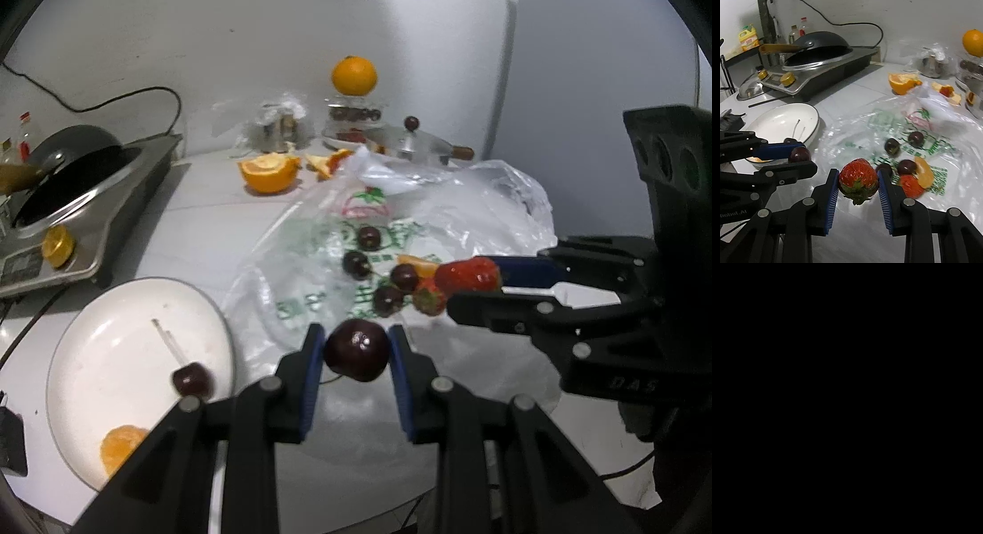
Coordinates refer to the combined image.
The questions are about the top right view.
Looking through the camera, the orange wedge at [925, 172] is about 18.1 cm away.
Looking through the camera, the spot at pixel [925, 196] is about 18.0 cm away.
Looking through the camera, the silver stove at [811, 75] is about 36.3 cm away.
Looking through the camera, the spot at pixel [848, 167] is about 11.2 cm away.
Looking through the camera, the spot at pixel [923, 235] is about 5.0 cm away.
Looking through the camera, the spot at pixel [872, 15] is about 53.8 cm away.
